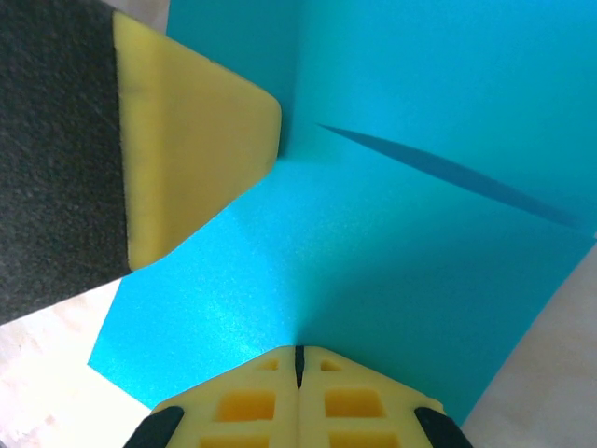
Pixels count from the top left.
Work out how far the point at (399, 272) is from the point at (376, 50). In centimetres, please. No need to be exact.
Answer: Looks like 4 cm.
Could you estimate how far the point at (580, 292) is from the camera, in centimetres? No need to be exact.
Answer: Approximately 6 cm.
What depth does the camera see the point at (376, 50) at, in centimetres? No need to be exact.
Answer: It's about 7 cm away.
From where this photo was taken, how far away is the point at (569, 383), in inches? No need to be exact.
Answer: Its depth is about 3 in.
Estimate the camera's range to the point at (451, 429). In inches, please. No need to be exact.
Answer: Maybe 2 in.
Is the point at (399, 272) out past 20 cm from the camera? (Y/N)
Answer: N
